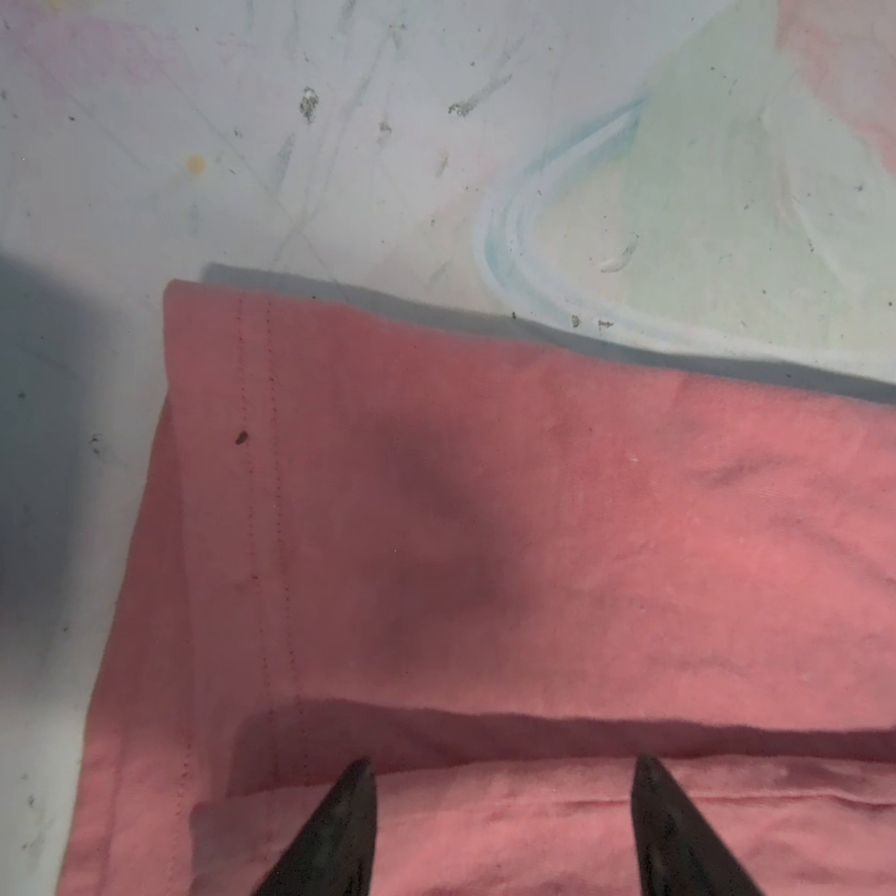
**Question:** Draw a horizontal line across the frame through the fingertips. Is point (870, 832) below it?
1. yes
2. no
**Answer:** 1.

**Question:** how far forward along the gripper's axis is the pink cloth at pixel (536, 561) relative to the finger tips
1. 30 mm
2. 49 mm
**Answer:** 2.

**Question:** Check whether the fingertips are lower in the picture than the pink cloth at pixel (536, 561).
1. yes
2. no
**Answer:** 1.

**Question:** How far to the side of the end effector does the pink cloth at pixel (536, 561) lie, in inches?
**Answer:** Right 0.4 in

